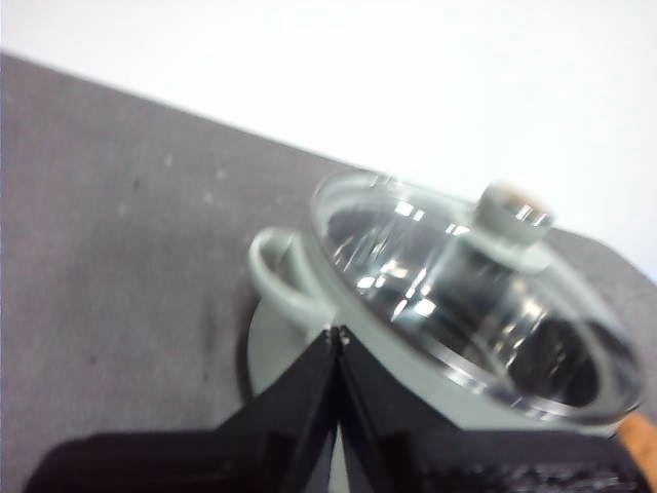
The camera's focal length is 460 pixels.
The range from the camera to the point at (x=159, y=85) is 71.0 cm.
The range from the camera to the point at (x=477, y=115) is 87.1 cm.
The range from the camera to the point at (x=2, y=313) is 30.0 cm.
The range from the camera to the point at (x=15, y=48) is 63.7 cm.
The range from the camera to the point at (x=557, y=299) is 38.0 cm.
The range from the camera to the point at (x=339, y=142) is 83.6 cm.
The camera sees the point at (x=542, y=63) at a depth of 83.3 cm.
